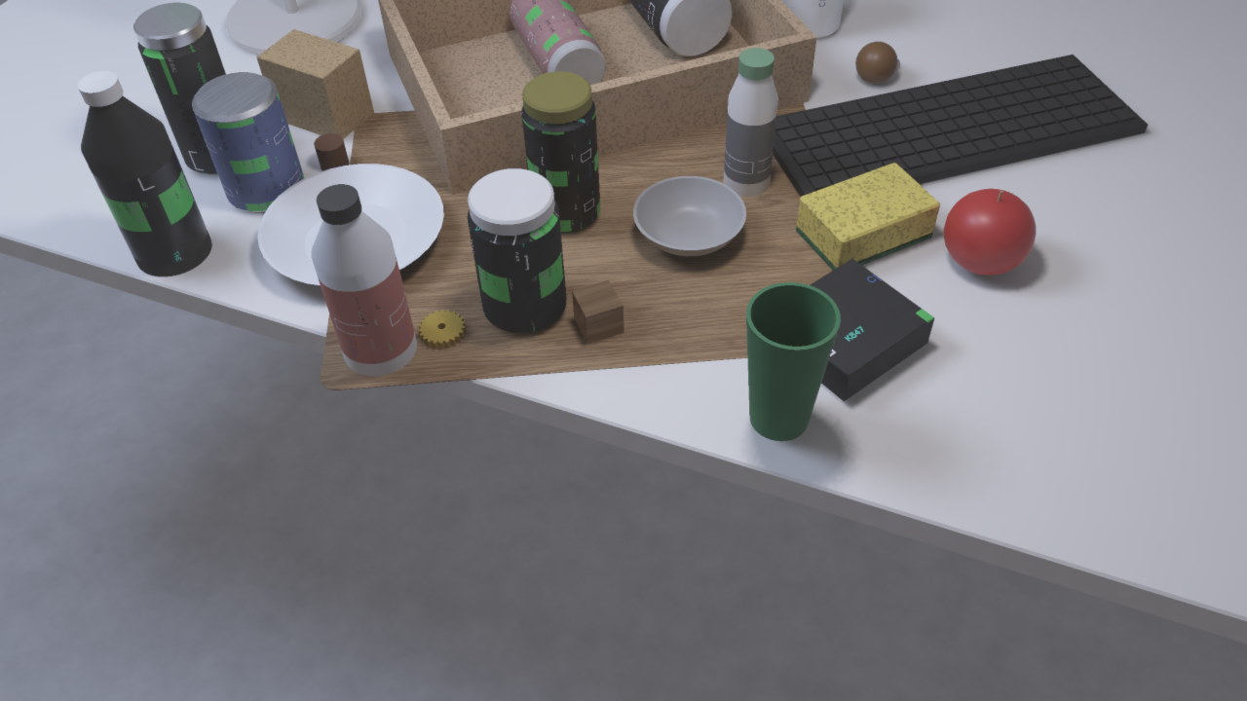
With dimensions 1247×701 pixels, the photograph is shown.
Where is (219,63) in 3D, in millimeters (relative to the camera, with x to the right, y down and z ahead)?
(-372, -264, 988)

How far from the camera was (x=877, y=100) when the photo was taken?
1075 millimetres

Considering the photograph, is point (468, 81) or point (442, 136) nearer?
point (442, 136)

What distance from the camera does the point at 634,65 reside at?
1.151 m

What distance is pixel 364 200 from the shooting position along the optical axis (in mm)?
1007

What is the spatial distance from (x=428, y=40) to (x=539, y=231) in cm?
45.7

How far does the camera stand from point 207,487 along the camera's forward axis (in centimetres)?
184.8

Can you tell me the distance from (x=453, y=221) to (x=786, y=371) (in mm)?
391

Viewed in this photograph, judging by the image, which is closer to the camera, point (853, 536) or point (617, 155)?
point (617, 155)

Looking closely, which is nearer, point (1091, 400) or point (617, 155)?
point (1091, 400)

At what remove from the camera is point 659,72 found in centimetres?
101.5

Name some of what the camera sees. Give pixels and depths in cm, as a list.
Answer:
- box [869,328]: 84.8 cm
- gear [441,329]: 89.0 cm

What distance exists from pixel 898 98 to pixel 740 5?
211 mm

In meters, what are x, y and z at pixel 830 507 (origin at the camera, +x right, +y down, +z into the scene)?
(0.154, 0.117, 0.799)

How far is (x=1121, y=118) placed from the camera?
1047mm

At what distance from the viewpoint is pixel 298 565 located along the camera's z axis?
5.711 ft

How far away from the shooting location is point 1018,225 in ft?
2.894

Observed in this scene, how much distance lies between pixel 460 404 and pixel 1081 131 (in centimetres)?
122.2
